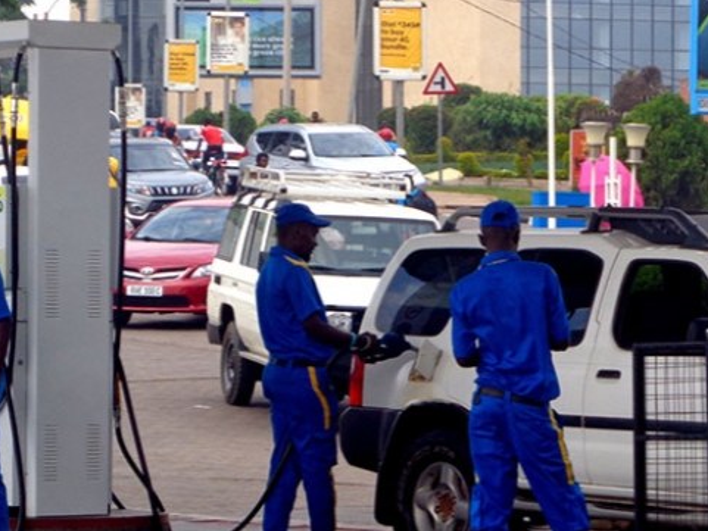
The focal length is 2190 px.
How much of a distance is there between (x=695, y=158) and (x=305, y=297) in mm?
33882

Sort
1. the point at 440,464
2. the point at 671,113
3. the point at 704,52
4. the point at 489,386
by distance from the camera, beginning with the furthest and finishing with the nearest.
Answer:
the point at 671,113, the point at 704,52, the point at 440,464, the point at 489,386

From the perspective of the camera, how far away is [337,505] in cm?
1641

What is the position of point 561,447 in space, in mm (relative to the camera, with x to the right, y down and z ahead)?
(934, 822, 9867)

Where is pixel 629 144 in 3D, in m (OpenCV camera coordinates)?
(4.50, -1.97, 35.75)

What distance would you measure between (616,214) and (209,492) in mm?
5572

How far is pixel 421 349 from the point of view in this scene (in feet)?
40.5

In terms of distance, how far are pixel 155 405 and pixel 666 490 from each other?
11991 mm

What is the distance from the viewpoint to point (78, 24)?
36.6ft

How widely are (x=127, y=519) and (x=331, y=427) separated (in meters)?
1.22

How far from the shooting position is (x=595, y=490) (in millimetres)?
11348

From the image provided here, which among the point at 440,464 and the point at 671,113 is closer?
the point at 440,464

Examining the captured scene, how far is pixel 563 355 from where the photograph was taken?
458 inches

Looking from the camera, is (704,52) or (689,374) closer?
(689,374)

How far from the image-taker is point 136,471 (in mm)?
11675

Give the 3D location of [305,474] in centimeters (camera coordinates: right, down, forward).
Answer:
(-26, 113, 1184)

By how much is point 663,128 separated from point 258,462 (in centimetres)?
2843

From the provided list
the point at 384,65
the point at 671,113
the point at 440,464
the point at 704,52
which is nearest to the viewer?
the point at 440,464

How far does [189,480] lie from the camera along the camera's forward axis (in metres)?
17.3

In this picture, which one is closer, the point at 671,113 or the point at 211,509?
the point at 211,509

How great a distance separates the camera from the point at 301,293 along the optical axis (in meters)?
12.0

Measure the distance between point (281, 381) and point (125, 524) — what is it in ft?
3.79

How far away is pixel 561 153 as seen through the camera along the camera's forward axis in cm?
6470
